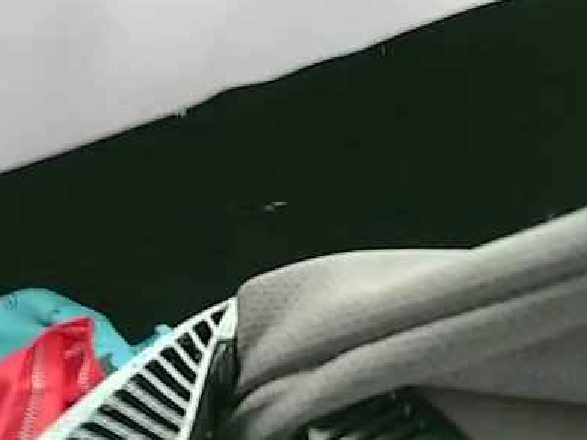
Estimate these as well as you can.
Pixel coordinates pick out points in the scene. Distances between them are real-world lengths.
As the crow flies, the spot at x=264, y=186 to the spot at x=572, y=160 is 204 mm.
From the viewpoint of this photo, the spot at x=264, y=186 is 459 mm away.
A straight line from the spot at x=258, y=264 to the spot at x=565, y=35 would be 256 mm long.
